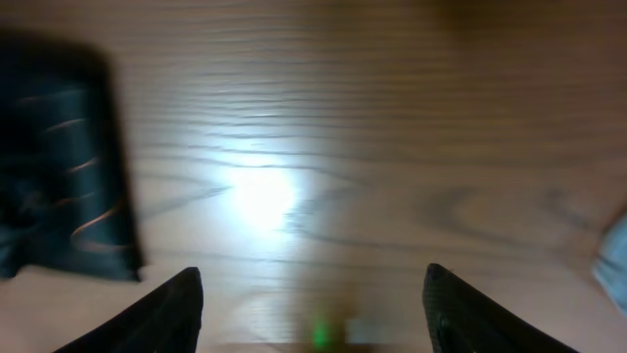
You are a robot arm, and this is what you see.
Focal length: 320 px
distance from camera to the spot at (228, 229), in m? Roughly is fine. roughly 0.22 m
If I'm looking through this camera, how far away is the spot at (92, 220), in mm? roughly 206 mm
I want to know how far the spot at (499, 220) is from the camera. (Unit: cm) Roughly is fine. roughly 22 cm
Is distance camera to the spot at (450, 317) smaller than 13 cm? yep
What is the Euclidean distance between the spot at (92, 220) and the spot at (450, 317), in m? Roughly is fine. roughly 0.22 m
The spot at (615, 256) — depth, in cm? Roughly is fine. roughly 22 cm
